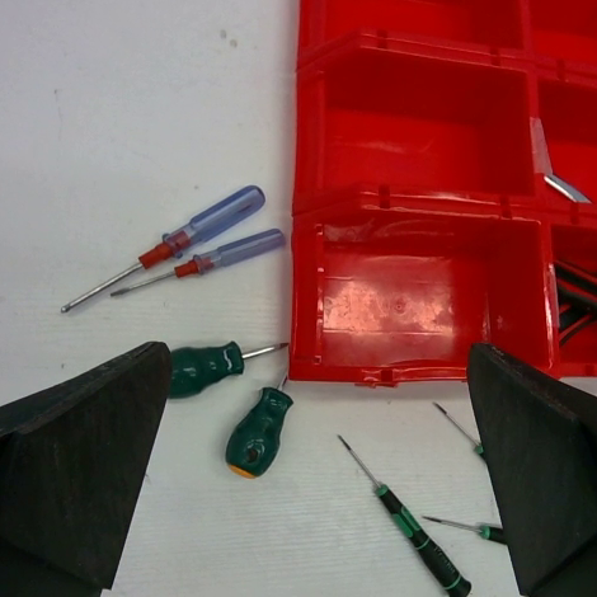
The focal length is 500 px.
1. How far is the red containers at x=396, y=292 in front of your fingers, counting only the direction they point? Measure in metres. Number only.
0.172
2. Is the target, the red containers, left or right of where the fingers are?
right
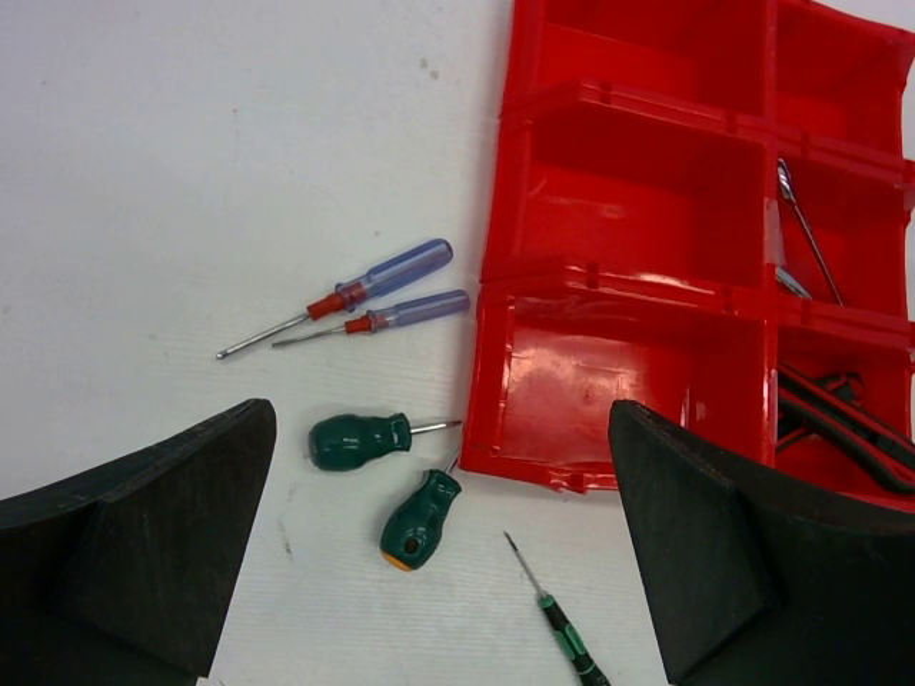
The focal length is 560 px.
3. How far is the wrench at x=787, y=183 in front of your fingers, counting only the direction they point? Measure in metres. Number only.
0.239
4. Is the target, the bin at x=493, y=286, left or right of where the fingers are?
right
